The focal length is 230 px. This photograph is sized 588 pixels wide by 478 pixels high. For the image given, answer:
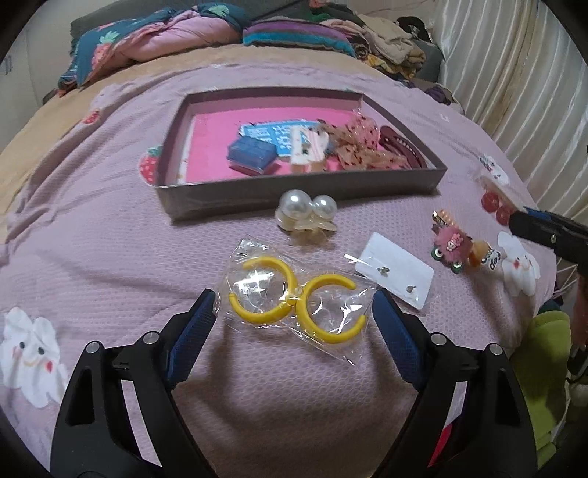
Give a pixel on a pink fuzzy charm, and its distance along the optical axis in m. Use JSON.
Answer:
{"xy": [450, 245], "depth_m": 0.173}

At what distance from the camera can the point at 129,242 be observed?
0.15 meters

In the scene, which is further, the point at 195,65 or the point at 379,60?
the point at 379,60

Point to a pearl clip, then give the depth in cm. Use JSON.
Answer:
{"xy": [307, 215], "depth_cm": 16.3}

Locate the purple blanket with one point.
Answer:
(92, 239)

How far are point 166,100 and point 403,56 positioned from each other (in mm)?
1741

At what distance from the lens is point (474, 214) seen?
0.23m

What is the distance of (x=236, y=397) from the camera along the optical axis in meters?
0.10

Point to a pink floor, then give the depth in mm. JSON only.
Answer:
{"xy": [211, 147], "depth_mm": 241}

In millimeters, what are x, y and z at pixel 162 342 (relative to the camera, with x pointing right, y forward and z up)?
(-47, 66, -39)

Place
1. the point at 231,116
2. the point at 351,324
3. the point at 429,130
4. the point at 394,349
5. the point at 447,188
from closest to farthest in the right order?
the point at 394,349
the point at 351,324
the point at 447,188
the point at 231,116
the point at 429,130

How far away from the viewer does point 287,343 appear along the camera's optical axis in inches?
5.07

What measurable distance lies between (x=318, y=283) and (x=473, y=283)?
18.1 centimetres

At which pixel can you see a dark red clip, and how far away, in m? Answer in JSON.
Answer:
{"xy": [402, 149], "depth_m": 0.254}

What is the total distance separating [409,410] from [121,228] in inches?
10.61

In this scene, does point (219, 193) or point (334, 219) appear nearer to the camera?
point (219, 193)

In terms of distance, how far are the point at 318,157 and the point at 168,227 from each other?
14.7 cm

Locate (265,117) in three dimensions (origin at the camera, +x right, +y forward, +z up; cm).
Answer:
(-4.1, 29.7, 17.1)

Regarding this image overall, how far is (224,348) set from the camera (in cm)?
12.1

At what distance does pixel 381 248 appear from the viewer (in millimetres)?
165

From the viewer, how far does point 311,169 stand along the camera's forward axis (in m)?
0.20

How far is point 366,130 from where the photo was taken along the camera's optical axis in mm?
244

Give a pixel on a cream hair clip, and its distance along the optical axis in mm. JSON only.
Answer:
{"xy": [307, 149], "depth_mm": 207}
